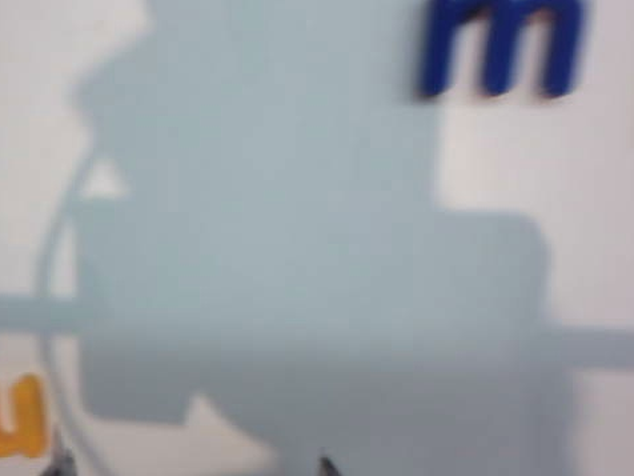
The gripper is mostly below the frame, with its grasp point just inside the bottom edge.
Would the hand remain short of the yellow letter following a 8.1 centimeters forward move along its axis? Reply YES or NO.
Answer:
NO
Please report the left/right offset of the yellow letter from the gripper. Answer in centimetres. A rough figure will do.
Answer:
left 6 centimeters
